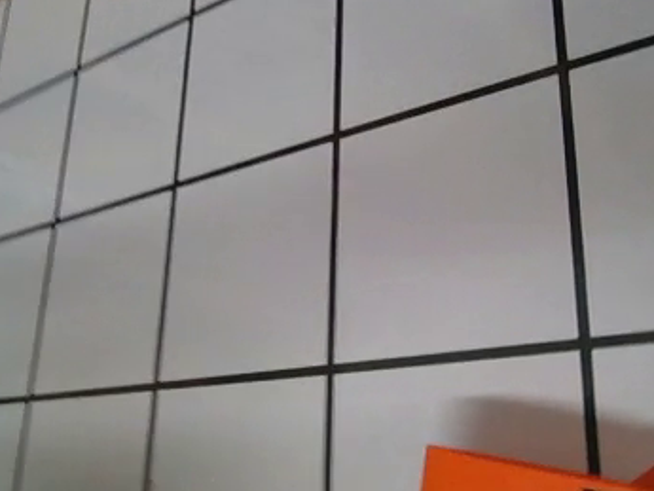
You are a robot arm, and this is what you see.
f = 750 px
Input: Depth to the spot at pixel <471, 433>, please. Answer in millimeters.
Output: Close to 247 millimeters.
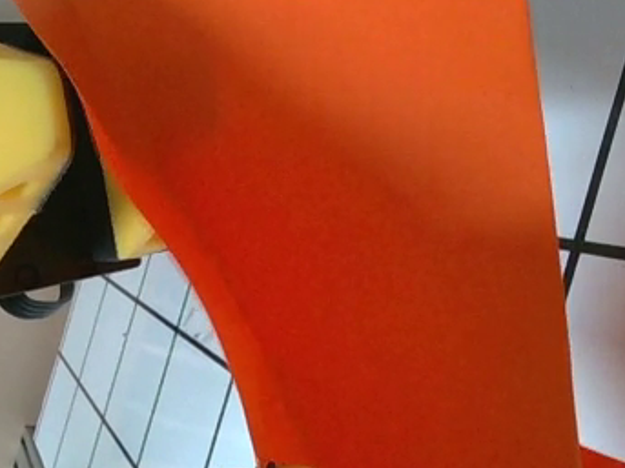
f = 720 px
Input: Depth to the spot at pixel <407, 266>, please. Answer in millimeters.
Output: Close to 130 millimeters.
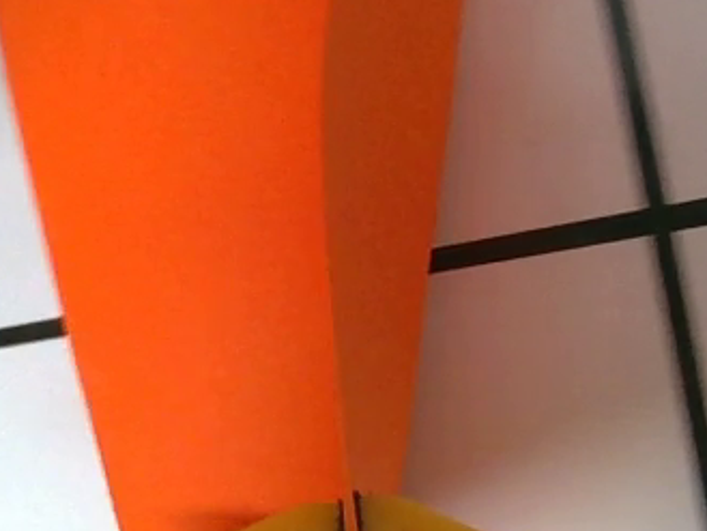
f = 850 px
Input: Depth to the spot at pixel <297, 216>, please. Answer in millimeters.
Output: Close to 115 millimeters.
